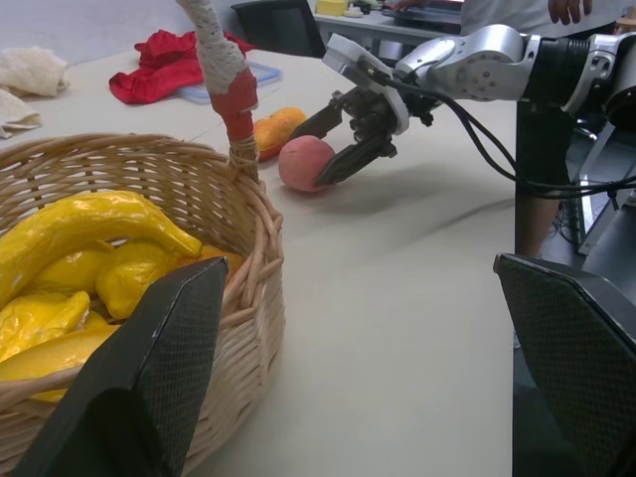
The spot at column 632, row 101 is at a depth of 30.7 cm.
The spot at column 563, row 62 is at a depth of 33.2 cm.
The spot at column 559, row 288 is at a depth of 7.5 cm.
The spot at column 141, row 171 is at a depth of 26.8 cm.
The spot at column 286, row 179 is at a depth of 40.1 cm.
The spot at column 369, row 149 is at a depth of 37.6 cm.
